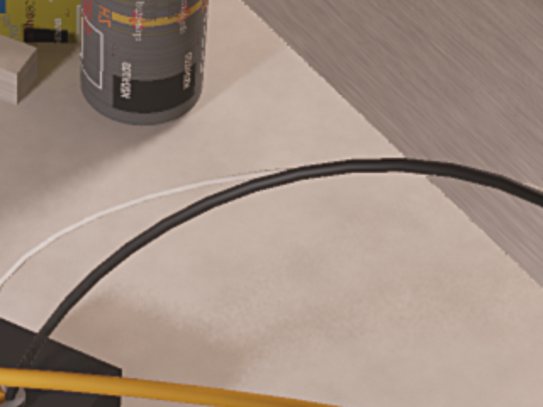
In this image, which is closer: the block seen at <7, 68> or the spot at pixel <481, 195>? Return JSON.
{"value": "block seen at <7, 68>"}

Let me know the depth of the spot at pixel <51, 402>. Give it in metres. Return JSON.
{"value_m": 1.12}

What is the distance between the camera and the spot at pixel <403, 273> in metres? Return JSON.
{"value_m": 1.26}

